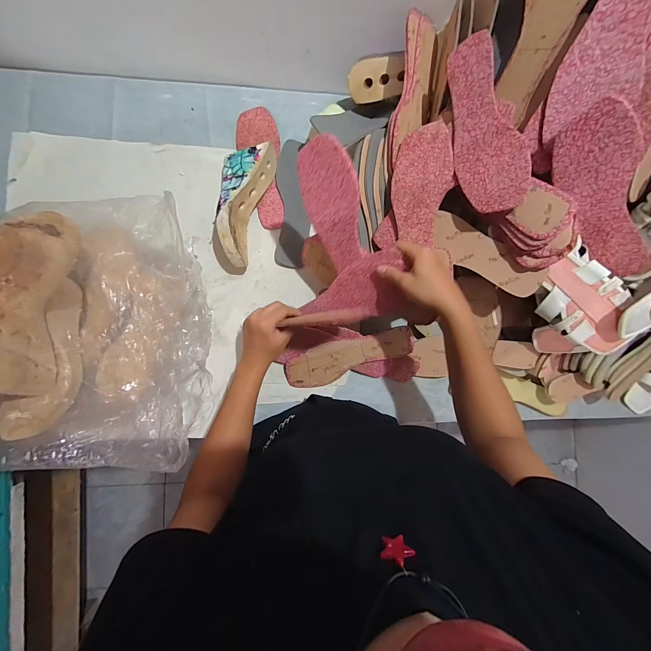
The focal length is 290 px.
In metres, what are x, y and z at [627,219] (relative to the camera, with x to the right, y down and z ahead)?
(0.405, -0.142, 0.387)

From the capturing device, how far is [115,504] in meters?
1.217

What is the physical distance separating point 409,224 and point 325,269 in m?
0.156

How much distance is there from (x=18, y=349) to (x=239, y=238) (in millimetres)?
338

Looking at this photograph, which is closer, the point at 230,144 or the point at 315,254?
the point at 315,254

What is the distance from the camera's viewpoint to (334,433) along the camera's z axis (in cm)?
47.8

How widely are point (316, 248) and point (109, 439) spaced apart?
0.380m

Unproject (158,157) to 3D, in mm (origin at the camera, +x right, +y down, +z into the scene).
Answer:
(-320, -322, 556)

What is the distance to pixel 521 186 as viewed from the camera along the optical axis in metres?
0.375

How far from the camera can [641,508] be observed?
4.332 feet

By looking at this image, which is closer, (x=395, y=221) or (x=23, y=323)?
(x=23, y=323)

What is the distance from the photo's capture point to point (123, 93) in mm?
562

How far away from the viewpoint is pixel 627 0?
31.5cm

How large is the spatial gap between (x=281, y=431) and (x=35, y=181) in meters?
0.638

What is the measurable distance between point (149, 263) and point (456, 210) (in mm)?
496

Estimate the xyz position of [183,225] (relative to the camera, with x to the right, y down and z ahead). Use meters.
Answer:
(-0.274, -0.192, 0.557)

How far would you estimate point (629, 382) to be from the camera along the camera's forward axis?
0.603 meters

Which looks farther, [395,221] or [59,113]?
[59,113]

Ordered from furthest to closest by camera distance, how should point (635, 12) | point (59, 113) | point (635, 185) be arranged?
point (59, 113) → point (635, 185) → point (635, 12)

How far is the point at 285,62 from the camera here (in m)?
0.525

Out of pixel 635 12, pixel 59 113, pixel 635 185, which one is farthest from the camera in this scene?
pixel 59 113

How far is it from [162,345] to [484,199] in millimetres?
500

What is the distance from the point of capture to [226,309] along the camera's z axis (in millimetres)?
550
